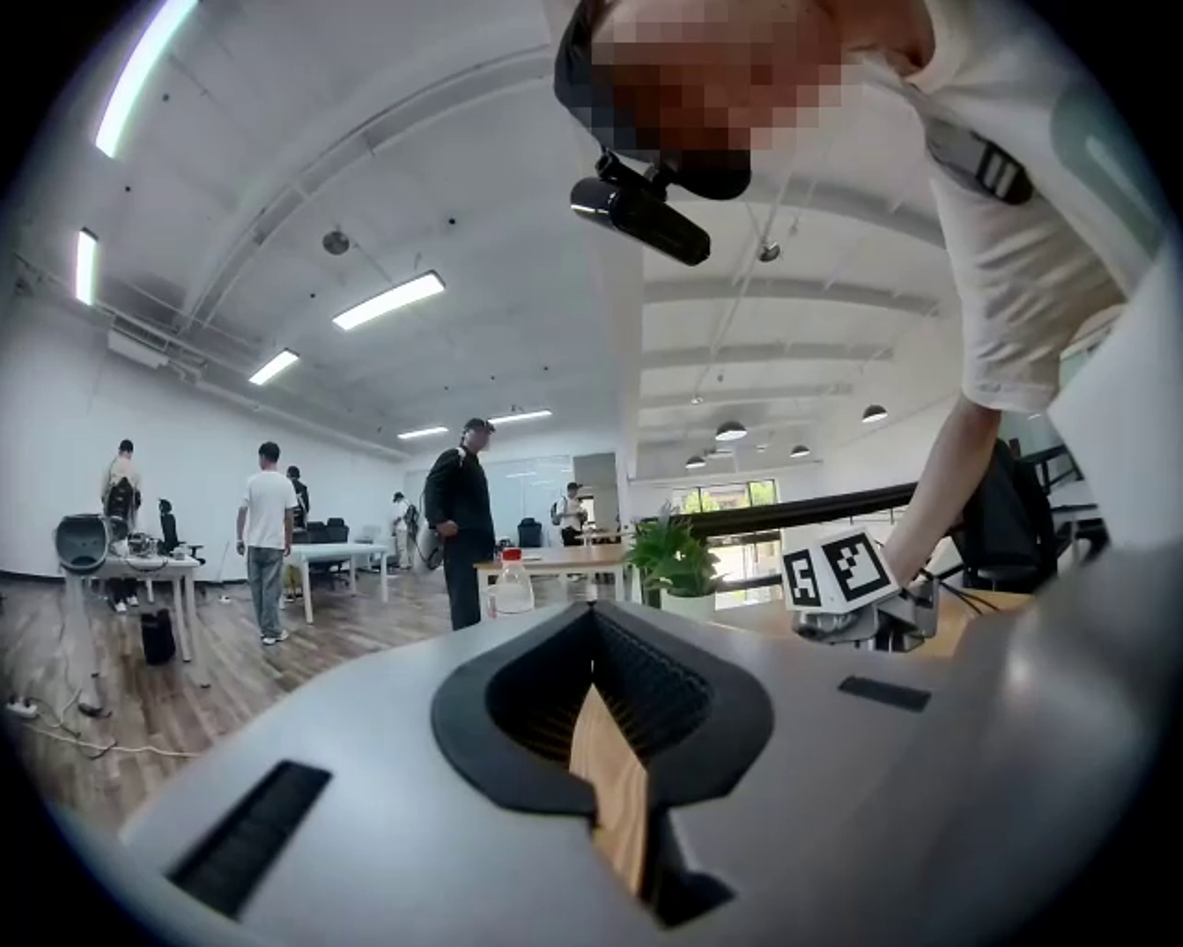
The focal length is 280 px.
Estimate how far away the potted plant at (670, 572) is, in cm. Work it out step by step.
Actual size ≈ 14.5 cm
Edge pixels: (650, 590), (703, 545)
Apparent size = √((703 − 650)² + (590 − 545)²) = 70 px
Distance = focal length × actual size ÷ apparent size = 280 × 14.5 ÷ 70 = 58.0 cm
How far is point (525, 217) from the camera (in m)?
2.021
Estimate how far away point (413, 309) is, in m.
2.915
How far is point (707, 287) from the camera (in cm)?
307.0
